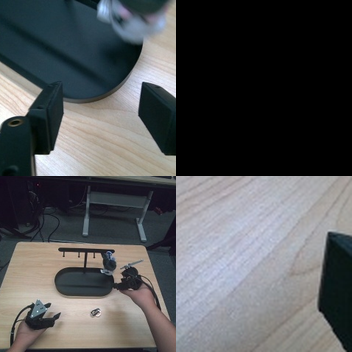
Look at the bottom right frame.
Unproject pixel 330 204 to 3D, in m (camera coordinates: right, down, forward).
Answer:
(0.028, -0.027, 0.179)

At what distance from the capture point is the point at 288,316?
0.143 metres

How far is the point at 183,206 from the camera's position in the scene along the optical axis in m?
0.163

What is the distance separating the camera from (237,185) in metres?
0.176

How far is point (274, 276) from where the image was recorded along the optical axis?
0.497 feet

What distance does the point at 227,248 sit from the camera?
155 mm

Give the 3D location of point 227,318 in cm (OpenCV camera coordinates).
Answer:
(-1.4, 1.9, 13.8)

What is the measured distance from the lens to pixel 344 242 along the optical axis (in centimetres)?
9.6

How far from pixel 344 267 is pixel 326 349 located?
0.053 m

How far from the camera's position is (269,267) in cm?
15.3

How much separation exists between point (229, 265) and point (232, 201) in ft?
0.115

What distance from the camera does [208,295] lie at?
0.141 meters

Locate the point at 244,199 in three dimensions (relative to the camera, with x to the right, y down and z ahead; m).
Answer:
(-0.009, -0.029, 0.172)

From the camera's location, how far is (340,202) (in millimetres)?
181
